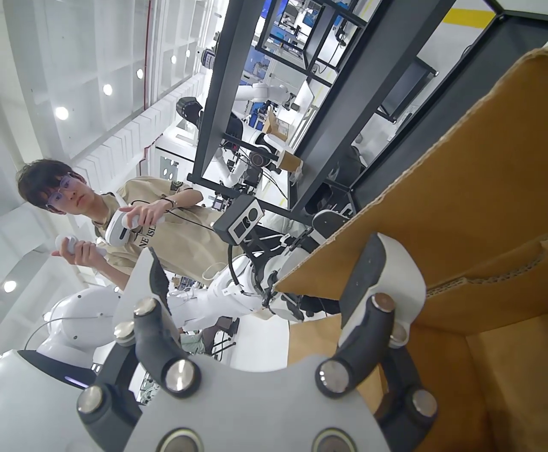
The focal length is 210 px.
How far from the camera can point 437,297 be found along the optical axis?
0.551 ft

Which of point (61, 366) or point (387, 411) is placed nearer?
point (387, 411)

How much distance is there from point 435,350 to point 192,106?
1742mm

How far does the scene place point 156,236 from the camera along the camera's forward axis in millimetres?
744

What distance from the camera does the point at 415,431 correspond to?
0.06 metres

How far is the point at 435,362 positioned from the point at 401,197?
0.21m

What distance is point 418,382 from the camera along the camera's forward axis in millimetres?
68

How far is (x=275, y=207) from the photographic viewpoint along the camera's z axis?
2.185ft

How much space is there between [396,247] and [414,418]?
0.06 meters

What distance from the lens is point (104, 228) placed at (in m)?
0.75

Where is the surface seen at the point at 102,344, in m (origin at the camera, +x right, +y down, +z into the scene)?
(-0.303, 0.215, 0.363)

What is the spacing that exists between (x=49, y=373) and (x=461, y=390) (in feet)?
1.76

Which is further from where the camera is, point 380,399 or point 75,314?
point 75,314

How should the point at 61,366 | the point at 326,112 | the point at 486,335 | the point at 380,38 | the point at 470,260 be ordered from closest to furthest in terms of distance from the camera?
the point at 470,260 → the point at 486,335 → the point at 61,366 → the point at 380,38 → the point at 326,112

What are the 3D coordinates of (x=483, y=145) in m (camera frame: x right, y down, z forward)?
(0.089, -0.033, 0.078)

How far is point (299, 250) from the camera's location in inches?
10.23

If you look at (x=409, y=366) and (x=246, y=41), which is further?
(x=246, y=41)

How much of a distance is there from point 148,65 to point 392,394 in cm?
615.9

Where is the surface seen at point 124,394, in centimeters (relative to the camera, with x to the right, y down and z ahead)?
(-4.7, 5.5, 6.4)

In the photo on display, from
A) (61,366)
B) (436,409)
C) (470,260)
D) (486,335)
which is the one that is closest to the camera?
(436,409)

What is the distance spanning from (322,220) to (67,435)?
17.02 inches

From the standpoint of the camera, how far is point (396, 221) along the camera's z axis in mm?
114

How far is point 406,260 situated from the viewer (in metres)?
0.08
